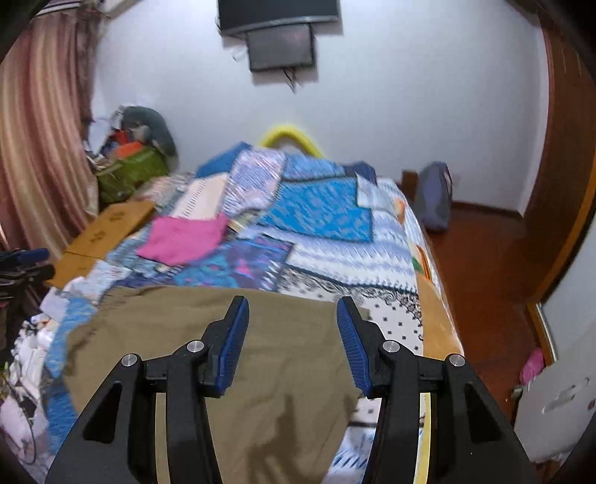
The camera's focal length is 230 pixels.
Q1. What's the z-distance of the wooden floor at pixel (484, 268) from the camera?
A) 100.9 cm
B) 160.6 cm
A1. A

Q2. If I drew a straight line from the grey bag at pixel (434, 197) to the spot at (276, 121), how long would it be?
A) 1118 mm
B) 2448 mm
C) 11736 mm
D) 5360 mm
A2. A

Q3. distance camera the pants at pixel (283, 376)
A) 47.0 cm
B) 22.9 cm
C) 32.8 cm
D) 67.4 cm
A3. B

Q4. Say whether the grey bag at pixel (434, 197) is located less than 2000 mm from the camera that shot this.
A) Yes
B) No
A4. A

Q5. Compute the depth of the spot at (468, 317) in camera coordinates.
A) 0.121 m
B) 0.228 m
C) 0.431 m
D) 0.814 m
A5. D

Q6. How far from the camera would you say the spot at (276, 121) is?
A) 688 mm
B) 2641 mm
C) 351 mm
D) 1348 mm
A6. D

